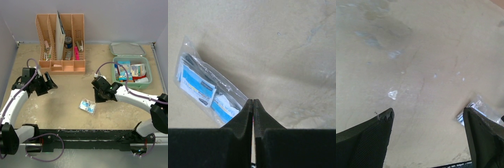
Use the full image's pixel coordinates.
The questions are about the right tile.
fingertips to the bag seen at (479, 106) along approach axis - 13 cm
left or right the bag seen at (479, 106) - Right
